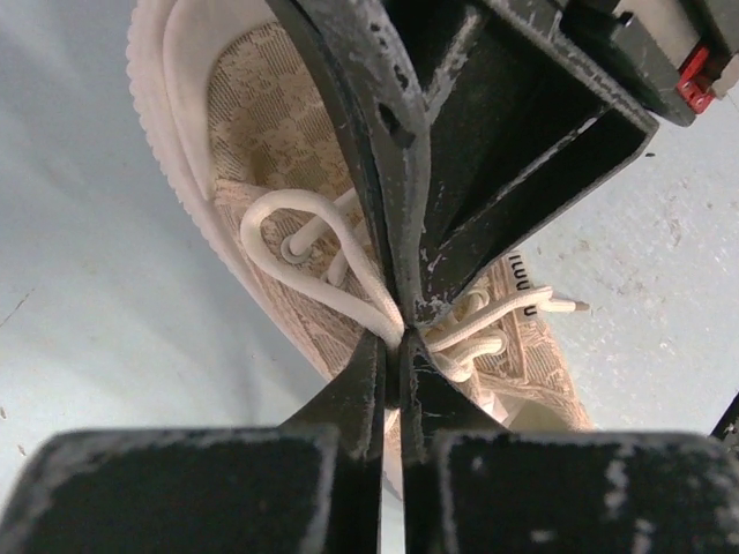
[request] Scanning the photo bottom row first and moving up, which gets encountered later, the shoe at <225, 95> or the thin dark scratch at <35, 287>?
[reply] The shoe
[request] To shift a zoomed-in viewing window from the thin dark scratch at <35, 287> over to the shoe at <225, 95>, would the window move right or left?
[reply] Right
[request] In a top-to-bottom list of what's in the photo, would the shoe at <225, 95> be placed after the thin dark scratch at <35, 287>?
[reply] No
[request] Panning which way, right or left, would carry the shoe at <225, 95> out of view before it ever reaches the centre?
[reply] Right
